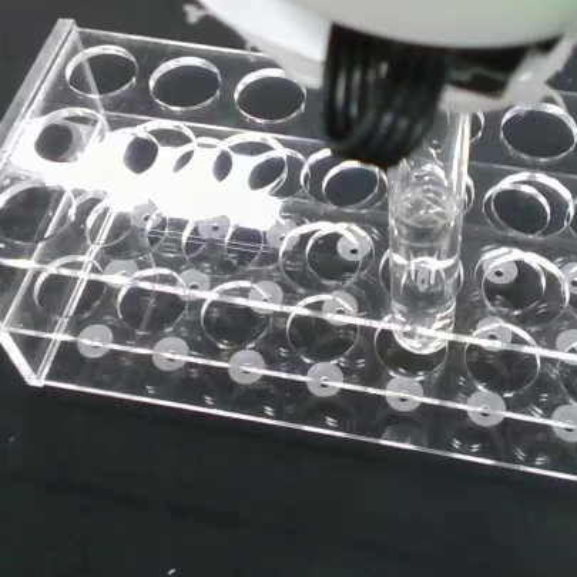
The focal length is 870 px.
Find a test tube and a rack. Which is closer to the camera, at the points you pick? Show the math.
Test tube: pixel (423, 269), depth ≈ 20.1 cm
Rack: pixel (332, 336), depth ≈ 25.6 cm
Depths: 20.1 < 25.6
Closer: test tube
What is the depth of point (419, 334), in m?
0.221
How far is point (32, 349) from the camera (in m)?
0.258
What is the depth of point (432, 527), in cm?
23.9
